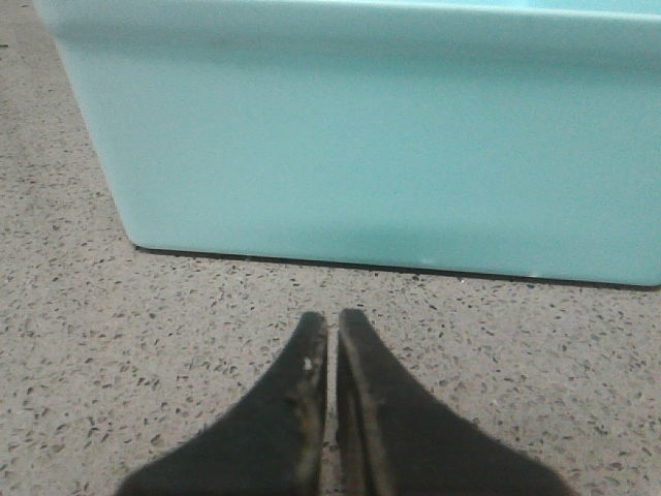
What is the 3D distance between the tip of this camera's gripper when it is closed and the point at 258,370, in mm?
57

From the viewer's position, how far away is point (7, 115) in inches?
12.77

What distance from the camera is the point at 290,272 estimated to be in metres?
0.205

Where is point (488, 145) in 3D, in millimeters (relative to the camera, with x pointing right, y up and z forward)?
(50, 26, 163)

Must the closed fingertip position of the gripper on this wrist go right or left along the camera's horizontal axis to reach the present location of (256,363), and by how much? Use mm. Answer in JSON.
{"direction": "left", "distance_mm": 24}

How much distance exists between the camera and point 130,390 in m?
0.159

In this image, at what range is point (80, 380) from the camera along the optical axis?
16.1 cm

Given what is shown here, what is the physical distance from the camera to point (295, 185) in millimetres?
180

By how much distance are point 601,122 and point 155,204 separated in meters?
0.154

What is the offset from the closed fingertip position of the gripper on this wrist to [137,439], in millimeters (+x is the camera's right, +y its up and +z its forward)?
(-54, -27, 29)

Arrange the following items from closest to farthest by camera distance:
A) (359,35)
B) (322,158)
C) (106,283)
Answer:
(359,35), (322,158), (106,283)

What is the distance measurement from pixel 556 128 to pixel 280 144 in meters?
0.087

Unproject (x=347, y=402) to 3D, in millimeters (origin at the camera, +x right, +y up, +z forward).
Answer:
(3, -31, 91)

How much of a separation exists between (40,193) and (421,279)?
18.7 centimetres

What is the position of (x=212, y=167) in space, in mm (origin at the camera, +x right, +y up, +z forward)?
(-42, 21, 178)

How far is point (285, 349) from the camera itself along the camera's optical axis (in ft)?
0.302

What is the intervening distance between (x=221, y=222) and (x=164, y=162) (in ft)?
0.101

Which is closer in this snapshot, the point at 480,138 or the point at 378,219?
the point at 480,138

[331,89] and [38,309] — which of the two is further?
[38,309]

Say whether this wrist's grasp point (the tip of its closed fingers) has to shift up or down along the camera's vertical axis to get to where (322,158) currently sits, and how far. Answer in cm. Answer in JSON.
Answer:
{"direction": "up", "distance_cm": 5.6}

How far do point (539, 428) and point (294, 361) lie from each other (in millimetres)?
100

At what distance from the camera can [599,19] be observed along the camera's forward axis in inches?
5.35

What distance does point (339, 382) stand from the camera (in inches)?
4.06

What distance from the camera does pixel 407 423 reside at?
68 mm

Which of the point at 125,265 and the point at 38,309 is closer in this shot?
the point at 38,309

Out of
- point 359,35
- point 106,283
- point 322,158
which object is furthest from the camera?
point 106,283

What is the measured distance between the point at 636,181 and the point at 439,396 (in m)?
0.094
